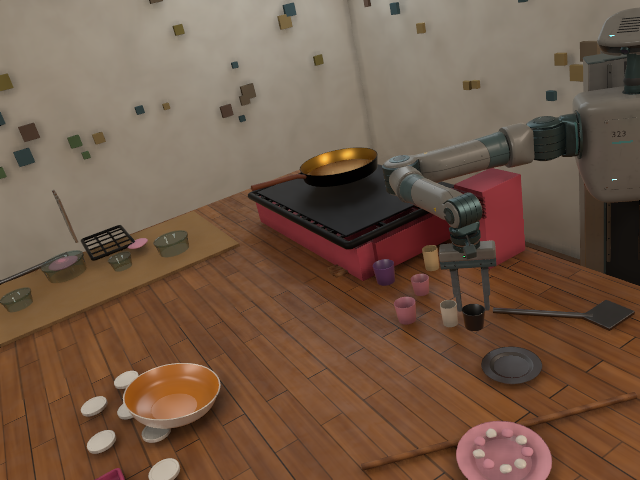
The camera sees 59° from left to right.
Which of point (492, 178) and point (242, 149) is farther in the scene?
point (242, 149)

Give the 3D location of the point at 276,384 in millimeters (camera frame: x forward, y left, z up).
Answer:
(1462, 112, -373)

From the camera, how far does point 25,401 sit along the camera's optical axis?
1628mm

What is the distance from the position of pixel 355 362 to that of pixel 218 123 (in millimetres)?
2433

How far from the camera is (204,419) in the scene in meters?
1.398

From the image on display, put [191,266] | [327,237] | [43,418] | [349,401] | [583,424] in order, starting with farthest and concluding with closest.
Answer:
1. [191,266]
2. [327,237]
3. [43,418]
4. [349,401]
5. [583,424]

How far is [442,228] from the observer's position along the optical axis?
6.348 ft

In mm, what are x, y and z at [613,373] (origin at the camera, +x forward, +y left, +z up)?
(1254, -649, -295)

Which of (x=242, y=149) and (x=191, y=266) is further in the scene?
(x=242, y=149)

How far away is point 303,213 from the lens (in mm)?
2072

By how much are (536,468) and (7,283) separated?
2.225 m

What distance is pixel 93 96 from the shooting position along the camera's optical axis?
3147 millimetres

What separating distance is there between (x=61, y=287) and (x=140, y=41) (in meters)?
1.601

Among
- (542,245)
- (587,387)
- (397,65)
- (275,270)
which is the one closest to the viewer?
(587,387)

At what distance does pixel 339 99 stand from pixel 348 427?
3009 millimetres

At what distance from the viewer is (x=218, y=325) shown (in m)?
1.786

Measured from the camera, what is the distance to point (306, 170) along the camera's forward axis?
2.308m

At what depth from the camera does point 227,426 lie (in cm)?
135.8

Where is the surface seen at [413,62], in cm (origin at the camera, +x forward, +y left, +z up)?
(343.1, -56.5, 107.4)

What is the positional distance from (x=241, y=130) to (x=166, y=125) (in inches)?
18.99

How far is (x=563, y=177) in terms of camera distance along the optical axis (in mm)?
2798

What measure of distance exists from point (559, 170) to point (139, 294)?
2054mm

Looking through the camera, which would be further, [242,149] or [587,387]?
[242,149]
